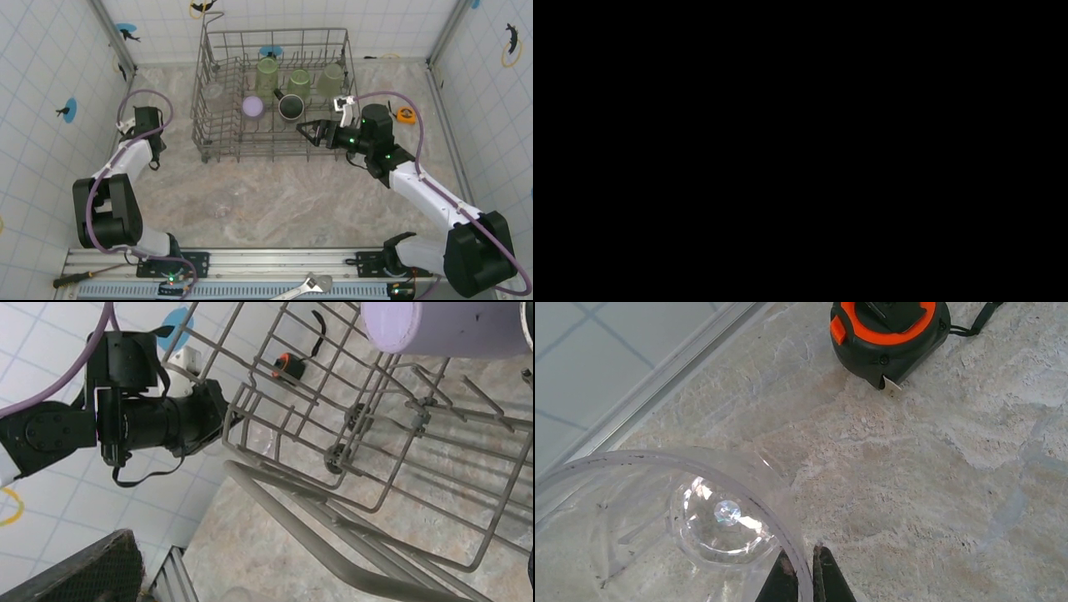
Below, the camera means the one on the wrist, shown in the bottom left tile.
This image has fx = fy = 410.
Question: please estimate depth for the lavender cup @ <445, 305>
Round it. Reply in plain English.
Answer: It's about 26 centimeters away.

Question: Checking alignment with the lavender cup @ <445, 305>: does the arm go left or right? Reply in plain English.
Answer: The lavender cup @ <445, 305>? right.

